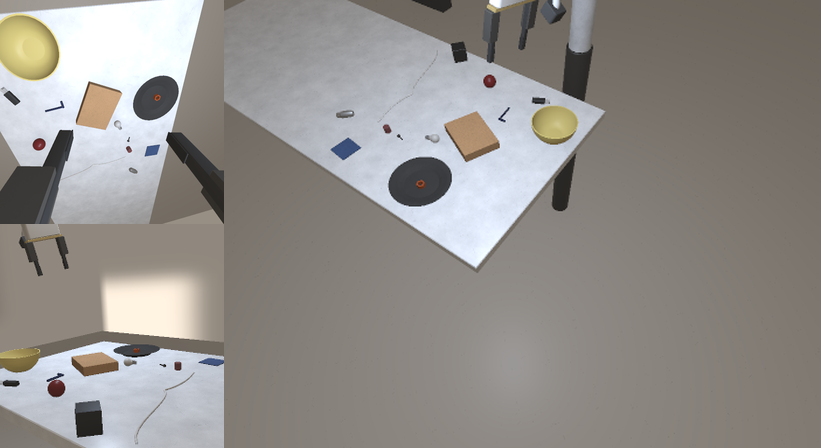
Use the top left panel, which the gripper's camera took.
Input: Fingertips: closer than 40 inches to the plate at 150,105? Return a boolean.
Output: true
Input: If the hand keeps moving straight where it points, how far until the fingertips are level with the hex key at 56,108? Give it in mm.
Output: 270 millimeters
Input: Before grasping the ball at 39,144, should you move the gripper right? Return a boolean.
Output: false
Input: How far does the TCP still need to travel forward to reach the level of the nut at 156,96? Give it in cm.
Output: 32.3 centimeters
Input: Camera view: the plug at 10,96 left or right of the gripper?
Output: left
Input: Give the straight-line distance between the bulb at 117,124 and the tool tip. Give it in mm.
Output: 344 millimeters
